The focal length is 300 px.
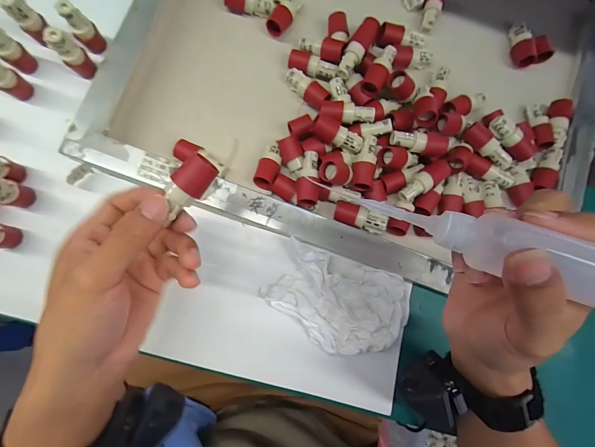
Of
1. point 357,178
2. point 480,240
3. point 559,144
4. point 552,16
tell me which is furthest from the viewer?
point 552,16

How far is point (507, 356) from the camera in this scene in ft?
0.536

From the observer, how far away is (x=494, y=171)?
0.319m

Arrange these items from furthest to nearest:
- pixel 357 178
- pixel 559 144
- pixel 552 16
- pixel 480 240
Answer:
pixel 552 16 → pixel 559 144 → pixel 357 178 → pixel 480 240

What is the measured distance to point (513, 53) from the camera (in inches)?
13.80

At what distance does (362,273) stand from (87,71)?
1.138ft

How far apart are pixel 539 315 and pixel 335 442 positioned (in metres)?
0.344

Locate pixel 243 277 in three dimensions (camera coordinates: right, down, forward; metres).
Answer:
(-0.058, 0.057, 0.315)

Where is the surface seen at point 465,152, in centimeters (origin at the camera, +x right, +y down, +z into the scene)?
(17.2, -7.3, 30.4)

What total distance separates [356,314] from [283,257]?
0.307 ft

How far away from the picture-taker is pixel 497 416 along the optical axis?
0.206 m

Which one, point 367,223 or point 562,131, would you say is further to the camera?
point 562,131

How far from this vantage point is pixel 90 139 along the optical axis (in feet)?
0.934

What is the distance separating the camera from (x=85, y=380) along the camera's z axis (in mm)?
171

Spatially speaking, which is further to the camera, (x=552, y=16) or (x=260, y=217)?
(x=552, y=16)

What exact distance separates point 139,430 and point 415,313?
0.861ft

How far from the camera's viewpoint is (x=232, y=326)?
306 mm

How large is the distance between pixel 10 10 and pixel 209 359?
0.367m

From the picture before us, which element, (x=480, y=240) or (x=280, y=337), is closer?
(x=480, y=240)

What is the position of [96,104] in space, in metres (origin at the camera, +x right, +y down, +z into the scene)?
(-0.198, -0.117, 0.292)

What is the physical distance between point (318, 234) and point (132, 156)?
19.6cm

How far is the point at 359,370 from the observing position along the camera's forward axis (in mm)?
304

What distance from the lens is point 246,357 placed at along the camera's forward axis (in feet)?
0.985
